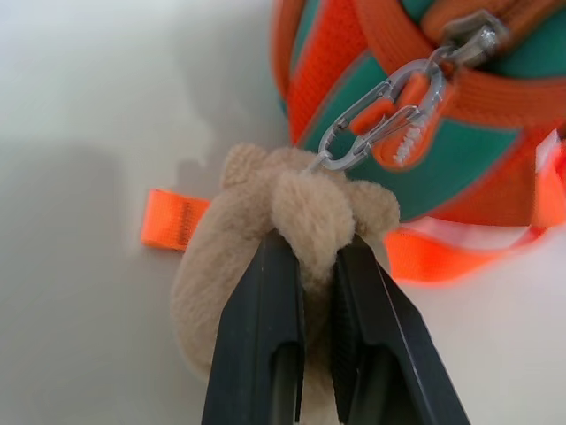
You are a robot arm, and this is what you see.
The camera is separated from the plush toy at pixel (221, 254) by 87 mm.
The camera is separated from the spot at pixel (445, 71) by 81 mm.
The camera is separated from the clip at pixel (372, 119) by 86 mm.
The camera is separated from the spot at pixel (218, 236) by 90 mm.
The camera is separated from the spot at pixel (315, 257) by 70 mm.
